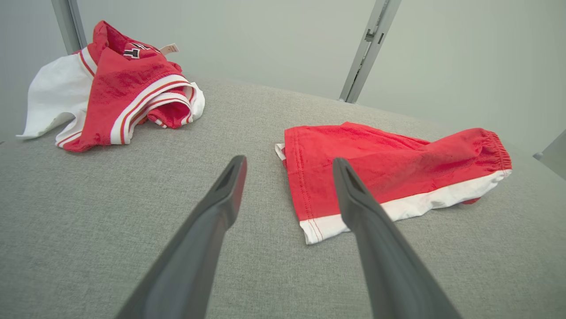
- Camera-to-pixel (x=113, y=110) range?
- The depth is 259 mm.
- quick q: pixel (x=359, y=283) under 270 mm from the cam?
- yes
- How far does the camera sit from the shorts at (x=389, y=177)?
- It's roughly 246 mm from the lens.
